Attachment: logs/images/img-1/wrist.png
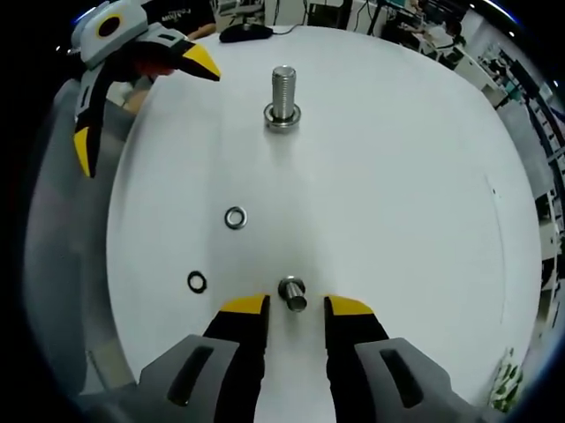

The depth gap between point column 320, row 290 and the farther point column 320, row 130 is 40mm.
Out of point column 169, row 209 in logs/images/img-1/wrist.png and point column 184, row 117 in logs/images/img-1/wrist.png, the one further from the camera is point column 184, row 117 in logs/images/img-1/wrist.png.
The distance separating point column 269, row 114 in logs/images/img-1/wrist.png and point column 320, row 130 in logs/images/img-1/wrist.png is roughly 53mm.
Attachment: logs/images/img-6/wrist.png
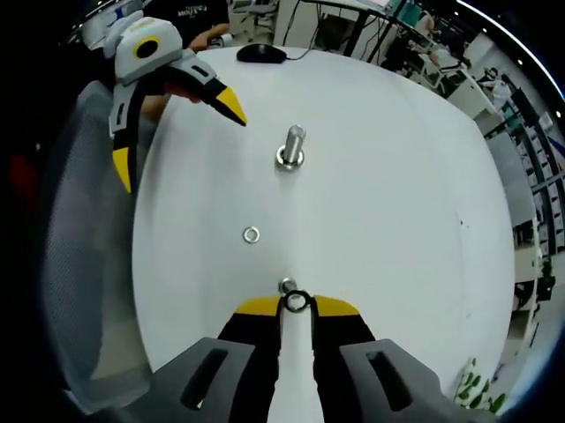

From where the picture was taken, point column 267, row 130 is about 253mm away.
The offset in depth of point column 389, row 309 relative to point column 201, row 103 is -45mm.
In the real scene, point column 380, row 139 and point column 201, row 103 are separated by 317mm, point to point.
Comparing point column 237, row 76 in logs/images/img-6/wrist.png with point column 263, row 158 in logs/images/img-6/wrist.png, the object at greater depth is point column 237, row 76 in logs/images/img-6/wrist.png.
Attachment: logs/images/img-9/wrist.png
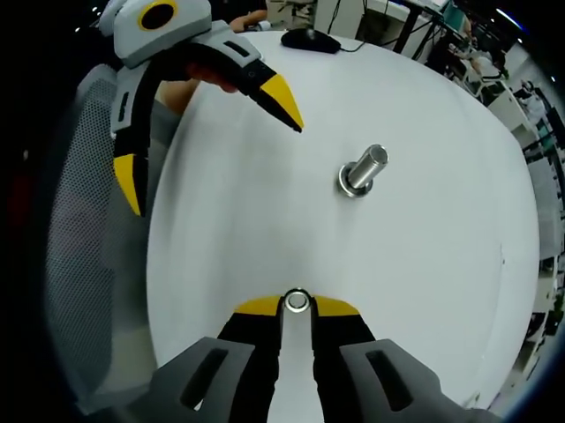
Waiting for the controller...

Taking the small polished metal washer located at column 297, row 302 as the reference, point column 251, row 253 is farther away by 44mm.
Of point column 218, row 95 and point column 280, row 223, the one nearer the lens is point column 280, row 223.
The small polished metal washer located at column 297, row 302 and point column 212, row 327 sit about 102mm from each other.
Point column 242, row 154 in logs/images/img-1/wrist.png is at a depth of 165mm.
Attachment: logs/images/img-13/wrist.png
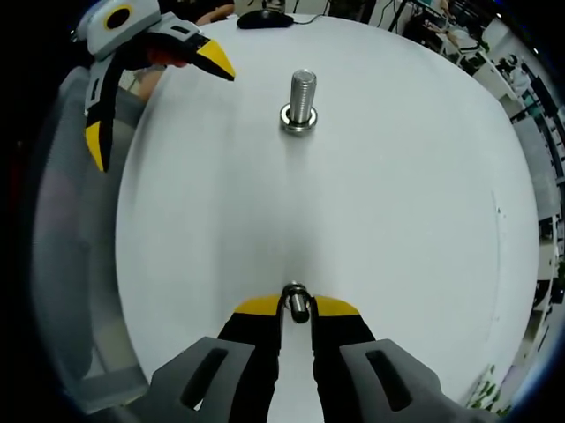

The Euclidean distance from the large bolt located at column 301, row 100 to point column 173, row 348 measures 269mm.
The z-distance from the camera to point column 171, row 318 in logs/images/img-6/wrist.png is 172mm.
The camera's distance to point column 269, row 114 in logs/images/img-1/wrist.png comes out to 161mm.
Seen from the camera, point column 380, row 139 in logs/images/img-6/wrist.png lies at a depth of 283mm.
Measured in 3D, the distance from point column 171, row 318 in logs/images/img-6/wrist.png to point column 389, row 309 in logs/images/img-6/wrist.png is 287mm.
